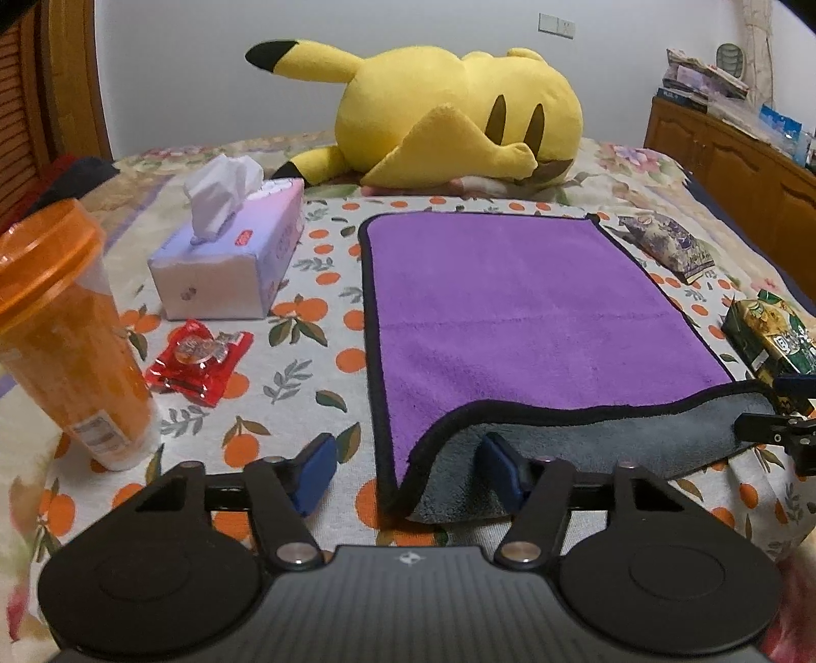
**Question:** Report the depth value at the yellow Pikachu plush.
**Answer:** 424 mm

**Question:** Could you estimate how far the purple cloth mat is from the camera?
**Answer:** 278 mm

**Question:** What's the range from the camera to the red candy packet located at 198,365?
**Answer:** 210 mm

